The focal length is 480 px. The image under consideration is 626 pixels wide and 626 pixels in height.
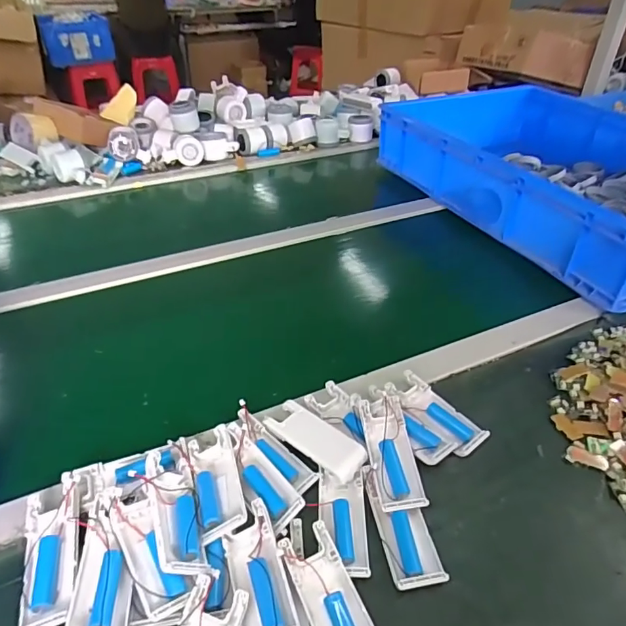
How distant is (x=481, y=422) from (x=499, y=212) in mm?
388

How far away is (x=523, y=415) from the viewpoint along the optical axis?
0.484 metres

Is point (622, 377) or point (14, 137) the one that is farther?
point (14, 137)

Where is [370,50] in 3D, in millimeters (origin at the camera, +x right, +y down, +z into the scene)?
(210, -962, 1747)

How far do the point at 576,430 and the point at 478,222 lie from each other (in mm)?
399

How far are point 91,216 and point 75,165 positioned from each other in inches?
4.51

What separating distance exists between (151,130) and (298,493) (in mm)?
917

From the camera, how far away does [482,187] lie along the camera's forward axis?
758mm

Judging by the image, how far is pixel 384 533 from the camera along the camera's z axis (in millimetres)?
389

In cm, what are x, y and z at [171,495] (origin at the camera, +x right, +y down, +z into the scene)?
(-11.6, 14.9, 39.1)

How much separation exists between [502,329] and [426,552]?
12.02 inches

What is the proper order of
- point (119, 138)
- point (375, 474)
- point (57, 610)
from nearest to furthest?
point (57, 610)
point (375, 474)
point (119, 138)

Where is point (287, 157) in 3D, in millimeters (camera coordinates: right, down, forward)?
(-56, -344, 1055)

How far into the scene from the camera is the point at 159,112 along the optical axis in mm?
1050

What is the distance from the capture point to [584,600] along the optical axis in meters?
0.354

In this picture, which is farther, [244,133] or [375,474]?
[244,133]

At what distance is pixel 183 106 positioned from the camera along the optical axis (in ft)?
3.350

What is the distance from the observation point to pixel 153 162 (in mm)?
982

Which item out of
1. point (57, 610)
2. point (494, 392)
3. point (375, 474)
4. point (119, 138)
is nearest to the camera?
point (57, 610)

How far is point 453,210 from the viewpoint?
822mm

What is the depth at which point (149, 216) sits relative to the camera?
1025 millimetres

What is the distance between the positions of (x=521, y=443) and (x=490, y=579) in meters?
0.142

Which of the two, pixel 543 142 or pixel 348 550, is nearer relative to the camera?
pixel 348 550
